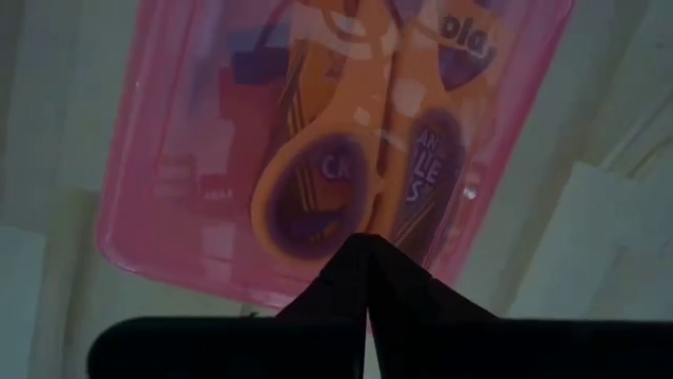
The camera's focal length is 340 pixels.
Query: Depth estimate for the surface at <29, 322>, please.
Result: 15.7cm.
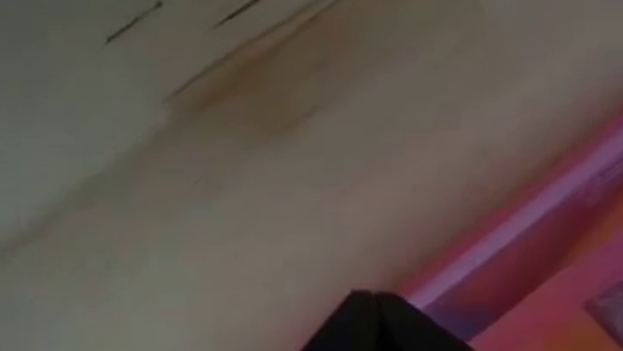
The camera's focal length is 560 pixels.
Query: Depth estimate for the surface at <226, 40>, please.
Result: 11.9cm.
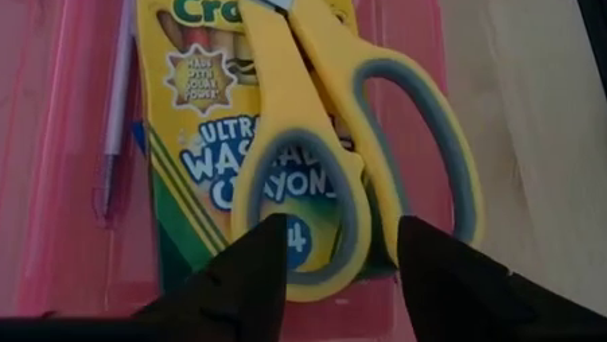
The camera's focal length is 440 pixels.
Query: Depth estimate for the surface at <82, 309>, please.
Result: 15.1cm.
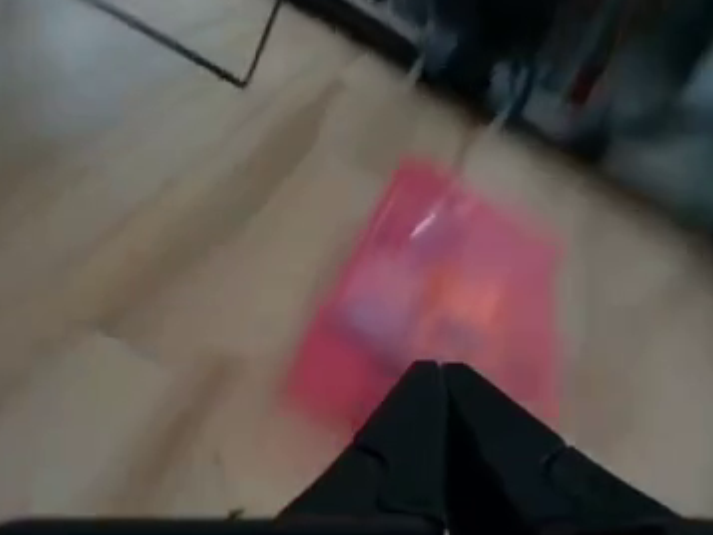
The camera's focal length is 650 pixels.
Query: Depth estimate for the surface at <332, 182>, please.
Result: 46.7cm.
